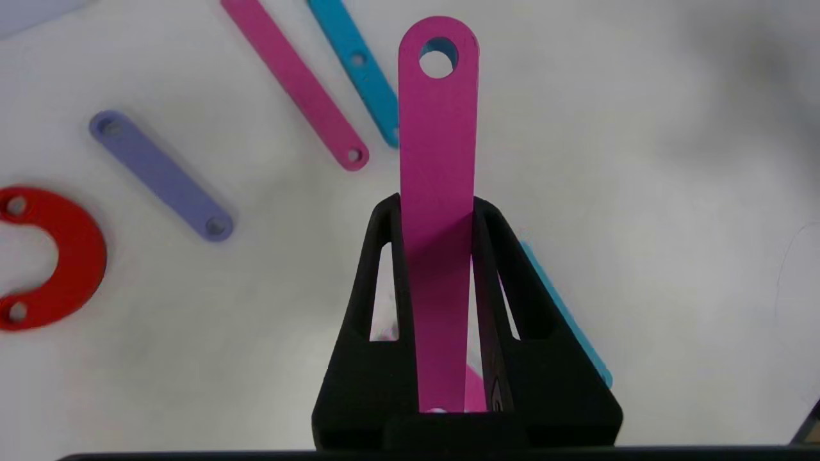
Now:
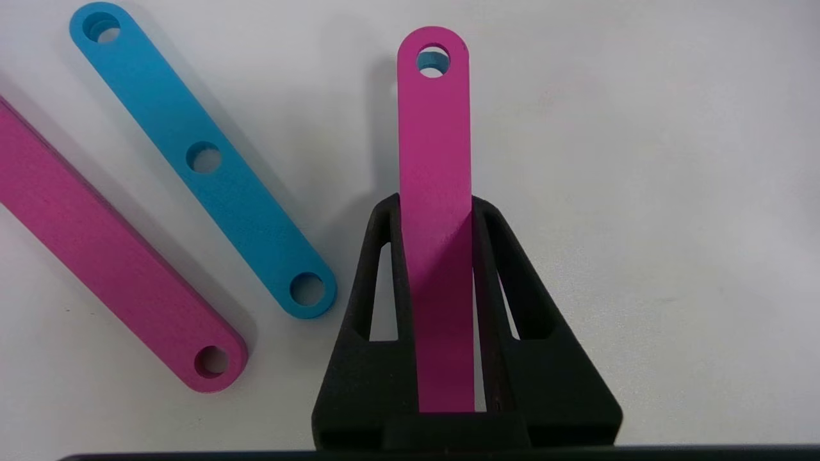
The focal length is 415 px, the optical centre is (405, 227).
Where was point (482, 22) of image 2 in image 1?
[499, 26]
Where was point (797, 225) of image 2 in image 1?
[638, 164]
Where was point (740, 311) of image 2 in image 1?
[603, 199]
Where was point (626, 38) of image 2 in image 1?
[571, 50]
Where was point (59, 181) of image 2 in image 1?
[292, 62]
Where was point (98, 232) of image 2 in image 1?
[308, 90]
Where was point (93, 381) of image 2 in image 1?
[294, 162]
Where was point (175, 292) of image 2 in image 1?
[341, 126]
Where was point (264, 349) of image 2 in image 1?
[375, 165]
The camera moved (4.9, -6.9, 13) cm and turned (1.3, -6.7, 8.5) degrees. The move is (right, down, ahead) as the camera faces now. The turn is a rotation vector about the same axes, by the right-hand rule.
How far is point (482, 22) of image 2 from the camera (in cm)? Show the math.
In image 1: (499, 26)
Lens distortion: small
With the camera's turn undone = (499, 26) rotated by (-1.3, 6.7, -8.5) degrees = (519, 16)
Parallax in x = 519 - 482 = 37 px
Pixels from centre = 519 - 405 = 114 px
Depth = (focal length * move right - pixels from centre * move ahead) / parallax = (415 * 4.9 - 114 * 13) / 37 = (2033.5 - 1482) / 37 = 551.5 / 37 = 14.9 cm
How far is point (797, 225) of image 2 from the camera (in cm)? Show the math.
In image 1: (638, 164)
Lens distortion: small
With the camera's turn undone = (638, 164) rotated by (-1.3, 6.7, -8.5) degrees = (693, 129)
Parallax in x = 693 - 797 = -104 px
Pixels from centre = 693 - 405 = 288 px
Depth = (focal length * move right - pixels from centre * move ahead) / parallax = (415 * 4.9 - 288 * 13) / (-104) = (2033.5 - 3744) / (-104) = -1710.5 / (-104) = 16.4 cm
